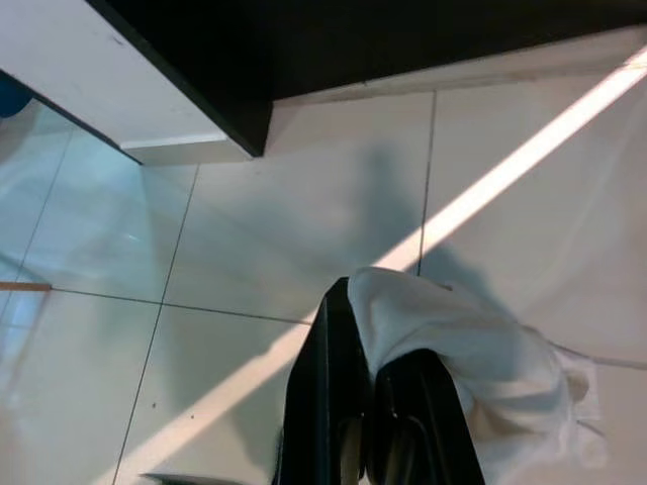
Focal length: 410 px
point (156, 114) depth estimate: 912 millimeters
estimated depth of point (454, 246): 794 millimeters
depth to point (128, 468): 890 millimeters
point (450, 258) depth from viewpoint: 790 millimeters
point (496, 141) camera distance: 826 millimeters
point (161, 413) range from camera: 902 millimeters
